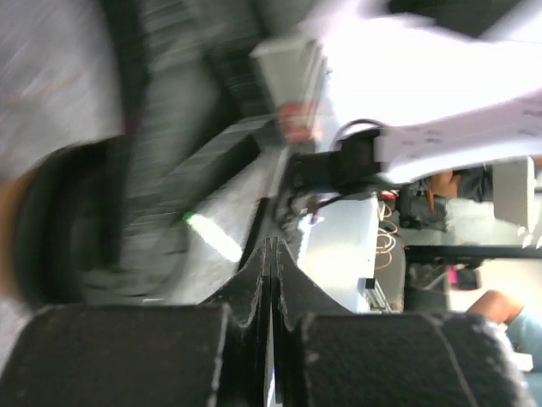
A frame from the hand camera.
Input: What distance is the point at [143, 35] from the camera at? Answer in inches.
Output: 4.0
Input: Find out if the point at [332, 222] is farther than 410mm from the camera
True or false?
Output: True.
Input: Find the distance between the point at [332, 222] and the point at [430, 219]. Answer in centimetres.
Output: 384.8
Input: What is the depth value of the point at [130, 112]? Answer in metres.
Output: 0.116
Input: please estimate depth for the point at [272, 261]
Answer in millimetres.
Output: 112
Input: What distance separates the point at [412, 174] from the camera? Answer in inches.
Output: 16.4
